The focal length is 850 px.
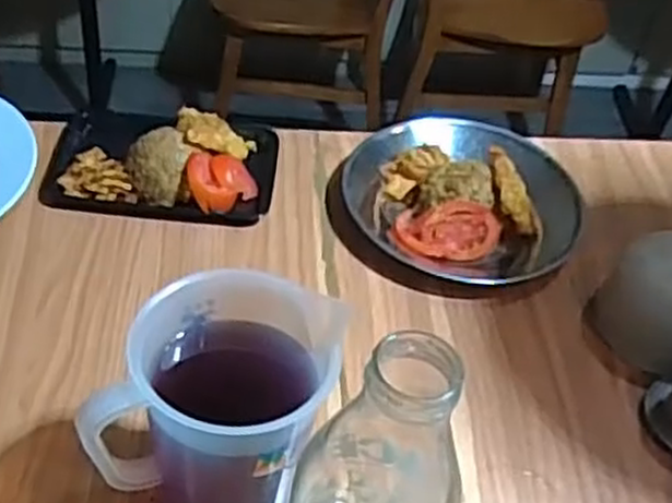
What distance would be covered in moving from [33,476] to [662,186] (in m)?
0.658

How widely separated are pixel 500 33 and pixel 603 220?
1.483 m

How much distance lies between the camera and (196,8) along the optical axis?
2.566 m

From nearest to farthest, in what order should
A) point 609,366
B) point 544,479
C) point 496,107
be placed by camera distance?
point 544,479 → point 609,366 → point 496,107

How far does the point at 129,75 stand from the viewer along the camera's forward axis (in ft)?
8.978

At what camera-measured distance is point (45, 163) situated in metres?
0.815

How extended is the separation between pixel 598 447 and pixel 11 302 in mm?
484

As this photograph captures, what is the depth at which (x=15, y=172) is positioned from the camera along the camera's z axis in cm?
79.1

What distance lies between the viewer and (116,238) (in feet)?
2.502

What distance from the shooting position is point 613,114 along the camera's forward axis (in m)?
2.743

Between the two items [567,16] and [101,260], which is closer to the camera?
[101,260]

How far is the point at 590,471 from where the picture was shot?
650 mm

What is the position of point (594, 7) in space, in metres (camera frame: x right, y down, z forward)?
(0.600, -0.572, 2.208)

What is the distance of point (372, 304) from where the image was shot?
738 millimetres

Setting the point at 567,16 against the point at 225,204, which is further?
the point at 567,16

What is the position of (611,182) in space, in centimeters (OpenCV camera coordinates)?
(26.3, -6.4, 89.0)

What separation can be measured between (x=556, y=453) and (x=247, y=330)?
27.1 cm

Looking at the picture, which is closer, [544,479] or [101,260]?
[544,479]

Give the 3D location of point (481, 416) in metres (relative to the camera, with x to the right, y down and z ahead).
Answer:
(0.110, 0.128, 0.670)

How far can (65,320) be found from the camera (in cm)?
68.7

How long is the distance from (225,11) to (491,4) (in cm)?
64.2

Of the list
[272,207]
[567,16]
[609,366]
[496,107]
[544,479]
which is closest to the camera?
[544,479]

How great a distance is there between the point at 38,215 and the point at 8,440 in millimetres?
247
